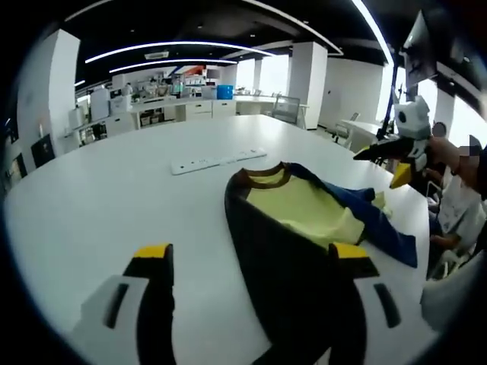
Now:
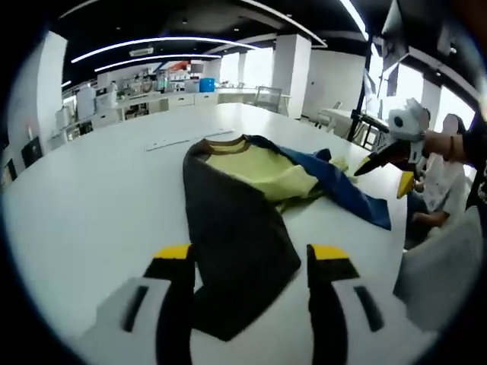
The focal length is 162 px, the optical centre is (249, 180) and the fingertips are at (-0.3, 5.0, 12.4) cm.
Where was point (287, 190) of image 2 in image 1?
[339, 239]
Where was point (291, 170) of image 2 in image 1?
[344, 217]
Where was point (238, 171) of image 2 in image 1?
[286, 214]
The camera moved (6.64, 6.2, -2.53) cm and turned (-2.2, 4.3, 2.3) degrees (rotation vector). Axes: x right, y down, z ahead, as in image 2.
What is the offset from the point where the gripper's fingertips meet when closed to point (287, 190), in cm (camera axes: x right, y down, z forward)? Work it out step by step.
Same point in image 1: (339, 239)
Lens distortion: too large to triangulate
Depth by eye ≈ 23.5 cm
Right of the camera = (x − centre x) × depth ÷ focal length = (287 − 249) × 23.5 ÷ 162 = 5.5 cm
Down from the camera = (y − centre y) × depth ÷ focal length = (190 − 180) × 23.5 ÷ 162 = 1.5 cm
Offset = (right, down, depth) − fingertips = (5.5, 1.5, 23.5) − (-0.3, 5.0, 12.4) = (5.8, -3.5, 11.1) cm
Is that point where the fingertips would close? no
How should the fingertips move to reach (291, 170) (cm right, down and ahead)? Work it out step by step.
Same point in image 1: (344, 217)
Lens distortion: too large to triangulate
Depth by eye ≈ 26.0 cm
Right of the camera = (x − centre x) × depth ÷ focal length = (291 − 249) × 26.0 ÷ 162 = 6.7 cm
Down from the camera = (y − centre y) × depth ÷ focal length = (170 − 180) × 26.0 ÷ 162 = -1.6 cm
Offset = (right, down, depth) − fingertips = (6.7, -1.6, 26.0) − (-0.3, 5.0, 12.4) = (7.0, -6.6, 13.6) cm
Is that point where the fingertips would close? no
